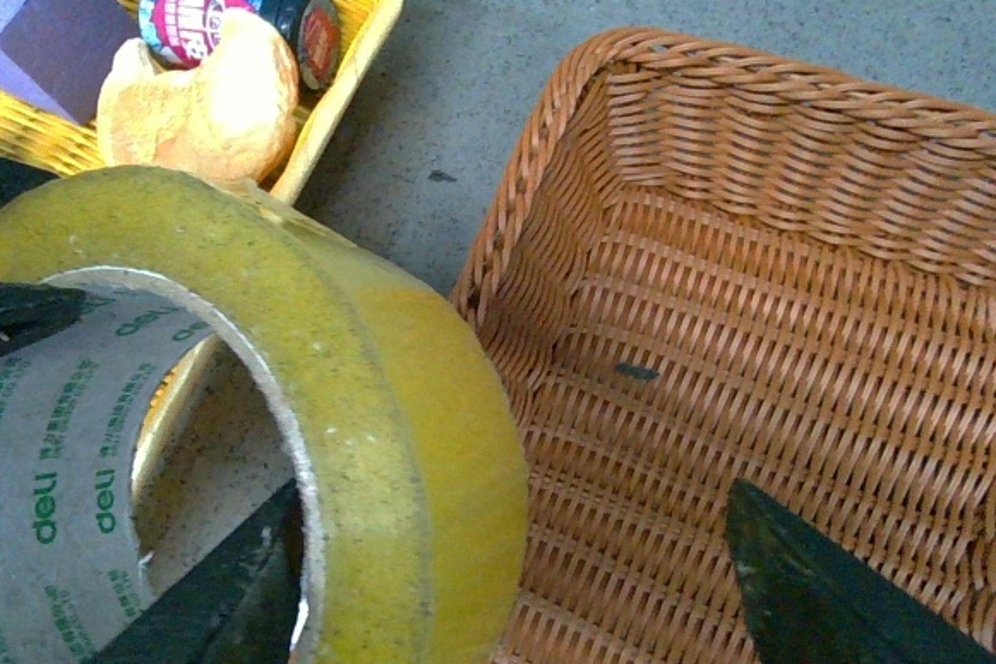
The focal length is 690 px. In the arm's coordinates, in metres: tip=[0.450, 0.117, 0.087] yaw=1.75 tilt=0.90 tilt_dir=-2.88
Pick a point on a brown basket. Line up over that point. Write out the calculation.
Brown basket: at (720, 112)
Spot straight below the gripper: (501, 496)
Error right in the image ≈ 0.086 m
Error up in the image ≈ 0.165 m
Image right, in the arm's axes = (cos(yaw), sin(yaw)) = (cos(1.75), sin(1.75)) = (-0.178, 0.984)
Image up, in the arm's axes = (-sin(yaw), cos(yaw)) = (-0.984, -0.178)
Move = error right × image right + error up × image up = 0.086 × (-0.178, 0.984) + 0.165 × (-0.984, -0.178) = (-0.178, 0.055) m
Goal = tip + move = (0.450, 0.117) + (-0.178, 0.055) = (0.272, 0.172) m
Length of the move = √((-0.178)² + 0.055²) = 0.186 m
Already lined up (within 0.02 m)? 0.186 ≥ 0.02, so no
